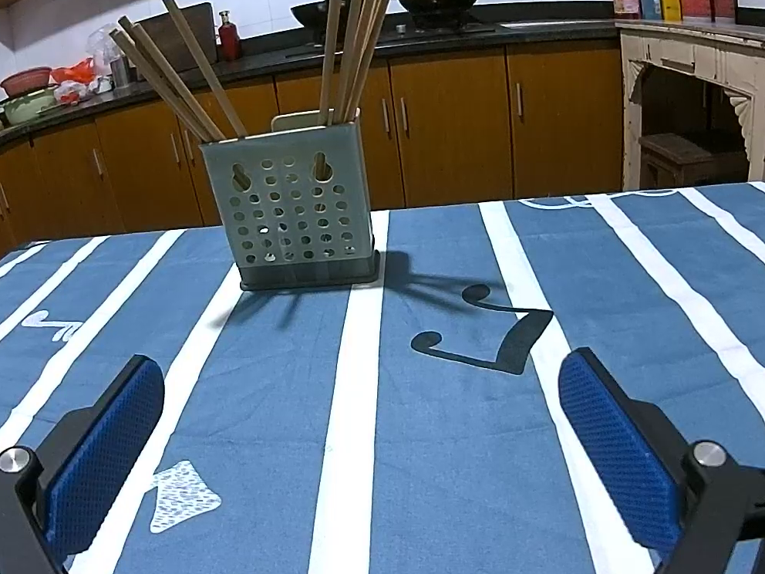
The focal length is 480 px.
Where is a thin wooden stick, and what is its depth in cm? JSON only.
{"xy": [326, 75], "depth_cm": 33.4}
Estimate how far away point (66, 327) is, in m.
0.397
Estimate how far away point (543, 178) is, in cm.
155.9
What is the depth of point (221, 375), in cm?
32.0
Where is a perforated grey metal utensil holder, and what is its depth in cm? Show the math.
Location: (296, 228)
Edge pixels: (277, 116), (302, 287)
Size in pixels = √((302 - 277)² + (287 - 116)²) = 173 px
Physical size ≈ 15.7 cm
Distance from the camera = focal length · physical size / size in pixels = 480 · 15.7 / 173 = 43.6 cm
